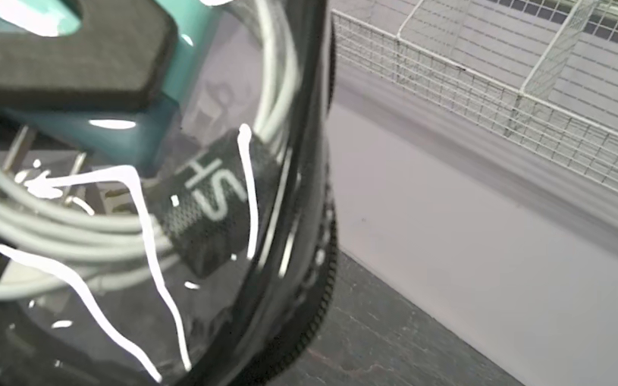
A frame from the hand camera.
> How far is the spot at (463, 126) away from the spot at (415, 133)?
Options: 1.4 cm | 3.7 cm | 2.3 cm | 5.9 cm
5.9 cm
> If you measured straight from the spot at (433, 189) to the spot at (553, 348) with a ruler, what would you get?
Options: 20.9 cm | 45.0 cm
20.9 cm
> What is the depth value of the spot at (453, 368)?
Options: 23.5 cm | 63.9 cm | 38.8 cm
63.9 cm
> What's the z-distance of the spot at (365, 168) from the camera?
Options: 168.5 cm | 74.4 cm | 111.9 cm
74.4 cm
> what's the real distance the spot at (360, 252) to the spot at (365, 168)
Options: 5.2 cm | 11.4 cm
11.4 cm
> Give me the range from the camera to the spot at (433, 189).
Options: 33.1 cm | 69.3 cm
69.3 cm
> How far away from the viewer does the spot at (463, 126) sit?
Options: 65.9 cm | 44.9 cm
65.9 cm
